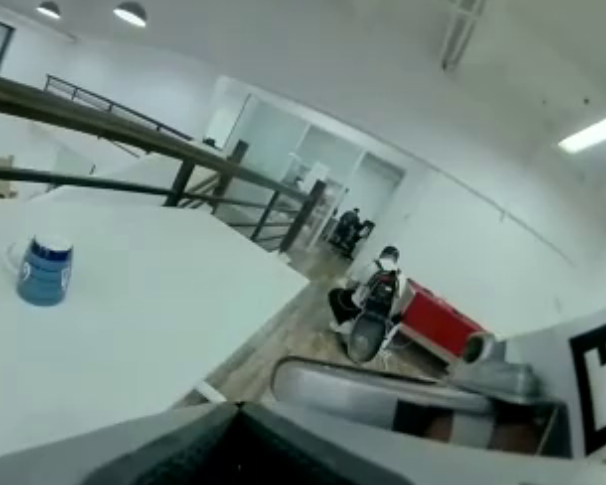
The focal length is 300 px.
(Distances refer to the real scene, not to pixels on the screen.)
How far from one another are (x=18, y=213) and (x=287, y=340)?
7.119ft

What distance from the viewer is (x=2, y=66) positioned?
3.819 metres

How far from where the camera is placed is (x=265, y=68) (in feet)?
13.525

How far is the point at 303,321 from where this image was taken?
2934mm

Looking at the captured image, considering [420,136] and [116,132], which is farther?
[420,136]

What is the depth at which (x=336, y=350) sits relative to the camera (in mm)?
2727

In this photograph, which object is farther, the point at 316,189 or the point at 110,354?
the point at 316,189

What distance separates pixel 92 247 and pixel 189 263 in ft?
0.885

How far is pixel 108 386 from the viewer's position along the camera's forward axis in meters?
0.298

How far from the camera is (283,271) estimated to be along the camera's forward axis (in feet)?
3.952

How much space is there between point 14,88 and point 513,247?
4.915 metres

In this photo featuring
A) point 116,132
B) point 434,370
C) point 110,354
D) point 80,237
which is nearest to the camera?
point 110,354

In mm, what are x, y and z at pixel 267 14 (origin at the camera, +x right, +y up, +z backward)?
(-393, 3388, -3895)

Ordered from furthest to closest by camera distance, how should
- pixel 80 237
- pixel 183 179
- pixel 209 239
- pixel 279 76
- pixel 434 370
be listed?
pixel 279 76
pixel 434 370
pixel 183 179
pixel 209 239
pixel 80 237

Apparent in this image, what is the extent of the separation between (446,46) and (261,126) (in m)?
3.350

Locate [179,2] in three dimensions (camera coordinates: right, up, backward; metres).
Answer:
(-1.821, 4.008, -3.956)

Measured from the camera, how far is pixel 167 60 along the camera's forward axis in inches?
183.06

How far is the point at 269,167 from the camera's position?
18.328ft

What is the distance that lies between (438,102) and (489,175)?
45.90 inches

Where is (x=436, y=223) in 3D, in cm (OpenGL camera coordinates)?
(181.6, 26.5, -406.6)

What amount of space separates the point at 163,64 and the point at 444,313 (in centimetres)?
587.2

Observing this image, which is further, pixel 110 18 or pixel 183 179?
pixel 110 18

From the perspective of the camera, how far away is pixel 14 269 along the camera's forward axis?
0.346m
